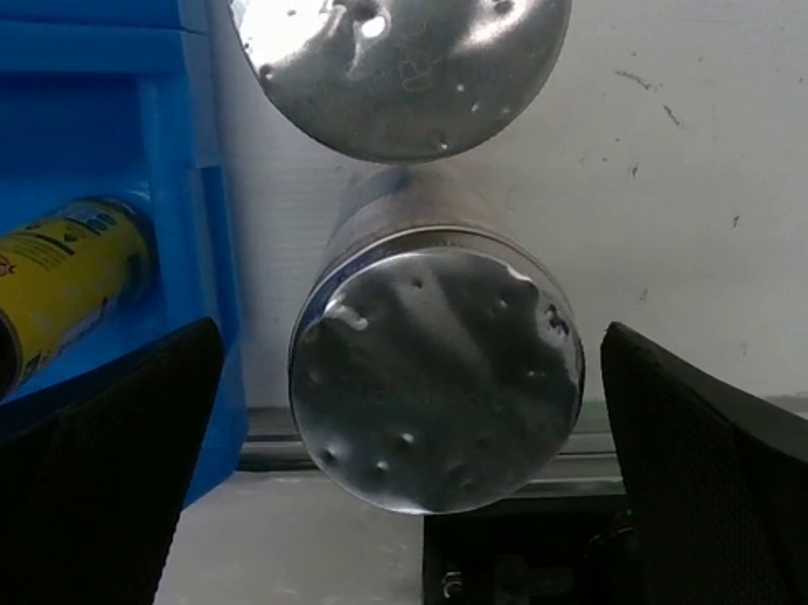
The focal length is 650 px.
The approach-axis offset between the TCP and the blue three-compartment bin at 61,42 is 61 mm.
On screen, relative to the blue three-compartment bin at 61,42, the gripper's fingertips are lower.
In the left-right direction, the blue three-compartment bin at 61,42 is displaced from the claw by 87 mm to the left.
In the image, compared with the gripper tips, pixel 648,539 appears lower.
